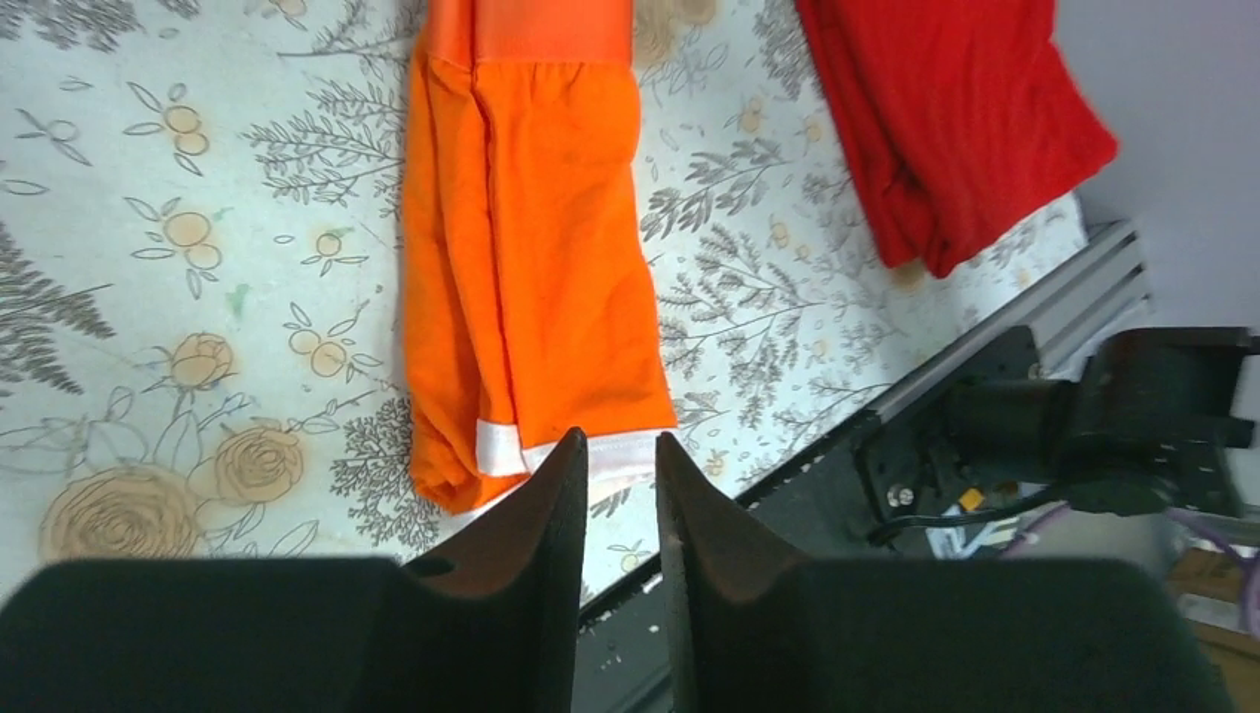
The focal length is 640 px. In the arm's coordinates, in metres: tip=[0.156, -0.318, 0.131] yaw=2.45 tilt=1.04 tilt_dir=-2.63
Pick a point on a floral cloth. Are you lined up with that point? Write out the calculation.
Floral cloth: pixel (207, 419)
Going straight down, the gripper lands at: (493, 429)
Offset right in the image ≈ -0.087 m
Offset up in the image ≈ 0.003 m
Image right, in the arm's axes = (cos(yaw), sin(yaw)) = (cos(2.45), sin(2.45)) = (-0.770, 0.638)
Image up, in the arm's axes = (-sin(yaw), cos(yaw)) = (-0.638, -0.770)
Move = offset right × image right + offset up × image up = -0.087 × (-0.770, 0.638) + 0.003 × (-0.638, -0.770) = (0.065, -0.058) m
Target = tip + move = (0.156, -0.318) + (0.065, -0.058) = (0.221, -0.376) m
Distance to move = √(0.065² + (-0.058)²) = 0.087 m
Lined up (within 0.02 m)? 0.087 ≥ 0.02, so no
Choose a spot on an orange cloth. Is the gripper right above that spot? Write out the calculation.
Orange cloth: pixel (531, 342)
Going straight down, the gripper lands at: (493, 429)
Offset right in the image ≈ 0.016 m
Offset up in the image ≈ 0.032 m
Image right, in the arm's axes = (cos(yaw), sin(yaw)) = (cos(2.45), sin(2.45)) = (-0.770, 0.638)
Image up, in the arm's axes = (-sin(yaw), cos(yaw)) = (-0.638, -0.770)
Move = offset right × image right + offset up × image up = 0.016 × (-0.770, 0.638) + 0.032 × (-0.638, -0.770) = (-0.033, -0.014) m
Target = tip + move = (0.156, -0.318) + (-0.033, -0.014) = (0.123, -0.332) m
Distance to move = √((-0.033)² + (-0.014)²) = 0.036 m
Lined up (within 0.02 m)? 0.036 ≥ 0.02, so no
